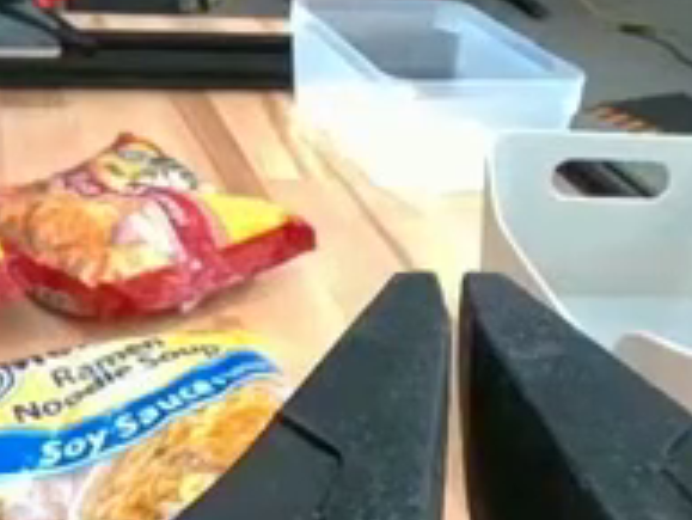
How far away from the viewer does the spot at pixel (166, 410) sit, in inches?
14.0 in.
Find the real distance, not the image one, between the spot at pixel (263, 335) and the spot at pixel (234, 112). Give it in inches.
10.7 in.
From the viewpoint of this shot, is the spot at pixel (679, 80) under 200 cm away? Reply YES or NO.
NO.
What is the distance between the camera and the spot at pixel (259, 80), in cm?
77.7 cm.
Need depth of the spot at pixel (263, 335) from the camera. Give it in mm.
486 mm.
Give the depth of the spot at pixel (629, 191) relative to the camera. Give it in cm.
53.0 cm.
